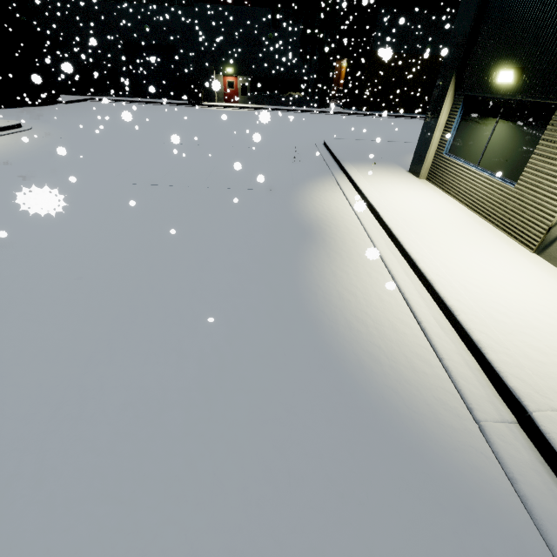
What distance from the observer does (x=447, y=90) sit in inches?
311

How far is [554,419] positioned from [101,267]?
6224mm

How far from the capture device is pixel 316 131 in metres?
18.2

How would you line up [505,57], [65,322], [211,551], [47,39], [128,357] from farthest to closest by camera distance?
[47,39] > [505,57] > [65,322] > [128,357] > [211,551]

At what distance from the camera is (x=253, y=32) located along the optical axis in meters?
26.0

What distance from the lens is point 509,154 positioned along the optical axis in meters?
6.16

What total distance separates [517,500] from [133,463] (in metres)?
3.29

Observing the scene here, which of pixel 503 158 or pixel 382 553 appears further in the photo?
pixel 503 158

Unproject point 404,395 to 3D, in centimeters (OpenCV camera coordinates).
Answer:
(139, 129, 308)

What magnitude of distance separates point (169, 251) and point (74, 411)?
3108 mm

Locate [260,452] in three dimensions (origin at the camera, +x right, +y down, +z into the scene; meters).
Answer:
(-0.16, 1.59, 2.54)

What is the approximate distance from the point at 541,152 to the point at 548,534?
6123 mm

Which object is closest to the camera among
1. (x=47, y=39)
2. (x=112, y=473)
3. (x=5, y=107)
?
(x=112, y=473)

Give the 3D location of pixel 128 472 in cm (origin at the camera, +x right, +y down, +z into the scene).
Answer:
(-128, 165, 238)

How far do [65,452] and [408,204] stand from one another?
7957mm

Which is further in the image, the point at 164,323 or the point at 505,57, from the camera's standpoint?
the point at 505,57

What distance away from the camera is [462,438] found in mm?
2738

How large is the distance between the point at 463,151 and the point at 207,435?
9105mm

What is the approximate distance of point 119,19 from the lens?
83.3 feet

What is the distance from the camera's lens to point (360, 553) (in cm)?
203

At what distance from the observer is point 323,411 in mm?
2885

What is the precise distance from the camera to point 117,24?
25578 mm
